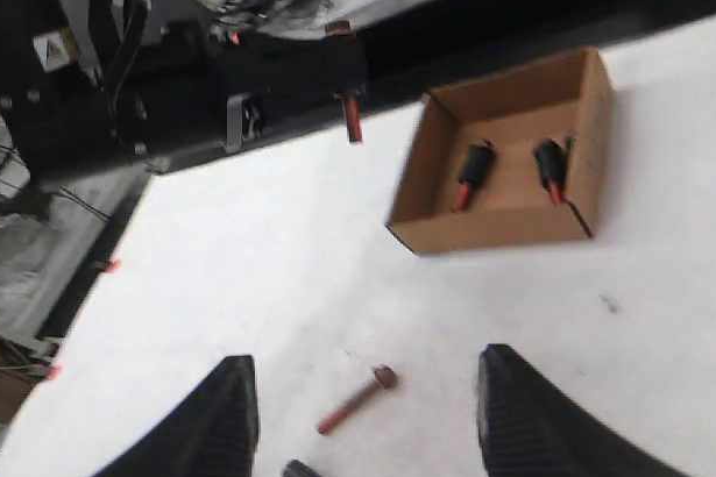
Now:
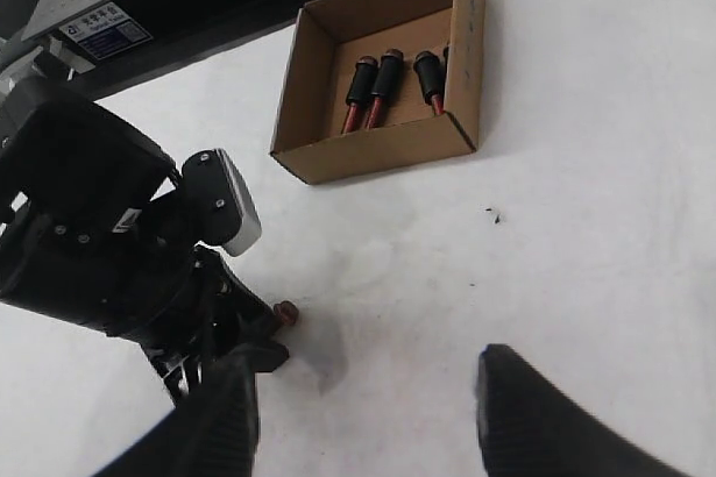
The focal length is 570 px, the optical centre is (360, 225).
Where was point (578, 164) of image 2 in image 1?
[704, 263]
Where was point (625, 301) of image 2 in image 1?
out of view
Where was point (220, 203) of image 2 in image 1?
moved
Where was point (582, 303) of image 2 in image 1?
[703, 408]
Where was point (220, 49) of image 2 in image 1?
[345, 124]
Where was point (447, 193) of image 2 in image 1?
[559, 278]
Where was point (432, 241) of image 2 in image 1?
[540, 324]
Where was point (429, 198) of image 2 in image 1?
[539, 280]
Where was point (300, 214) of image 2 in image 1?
[407, 282]
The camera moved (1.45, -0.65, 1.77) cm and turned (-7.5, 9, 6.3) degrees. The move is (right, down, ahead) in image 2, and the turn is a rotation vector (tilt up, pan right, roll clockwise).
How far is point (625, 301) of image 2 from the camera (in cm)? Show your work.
Match in image 1: out of view, so can't triangulate
Estimated depth ≈ 31.6 cm
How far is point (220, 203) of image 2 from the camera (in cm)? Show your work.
Match in image 1: it moved, so can't triangulate
Estimated depth ≈ 29.8 cm
